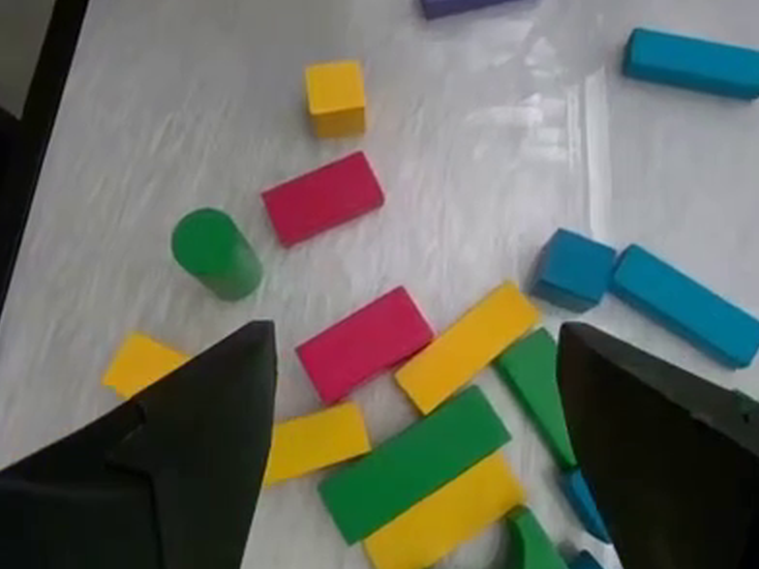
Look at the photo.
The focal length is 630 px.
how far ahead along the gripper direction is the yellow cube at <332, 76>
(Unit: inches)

9.8 inches

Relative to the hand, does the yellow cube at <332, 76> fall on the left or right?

Left

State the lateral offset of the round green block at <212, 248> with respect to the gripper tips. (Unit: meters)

0.077 meters left

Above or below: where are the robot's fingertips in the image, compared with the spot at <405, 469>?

Above

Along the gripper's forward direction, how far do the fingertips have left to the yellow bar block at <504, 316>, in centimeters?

18.3 centimeters

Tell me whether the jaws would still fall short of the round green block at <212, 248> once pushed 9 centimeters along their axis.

Yep

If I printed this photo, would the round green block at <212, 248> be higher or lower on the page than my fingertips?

Higher

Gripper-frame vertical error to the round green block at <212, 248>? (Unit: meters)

0.046 meters down

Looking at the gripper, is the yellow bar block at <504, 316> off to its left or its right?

Right

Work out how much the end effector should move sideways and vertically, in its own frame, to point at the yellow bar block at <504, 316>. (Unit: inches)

2.3 inches right; 3.6 inches down

